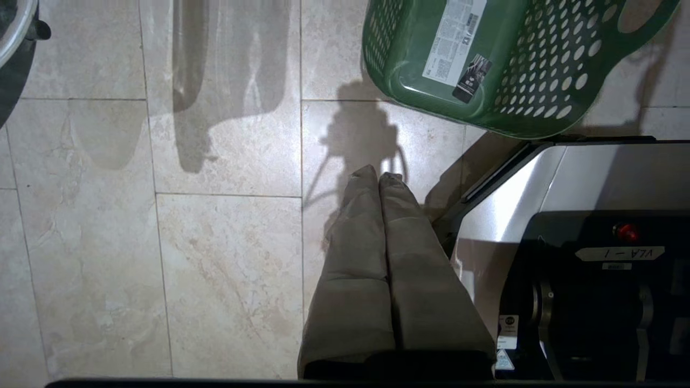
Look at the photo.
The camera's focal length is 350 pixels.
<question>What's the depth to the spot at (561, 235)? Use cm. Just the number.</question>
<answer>49</answer>
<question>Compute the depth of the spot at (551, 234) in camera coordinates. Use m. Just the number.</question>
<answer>0.49</answer>
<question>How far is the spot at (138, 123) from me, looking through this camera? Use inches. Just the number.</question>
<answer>29</answer>
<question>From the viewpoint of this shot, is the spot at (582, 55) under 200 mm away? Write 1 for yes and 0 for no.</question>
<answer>0</answer>
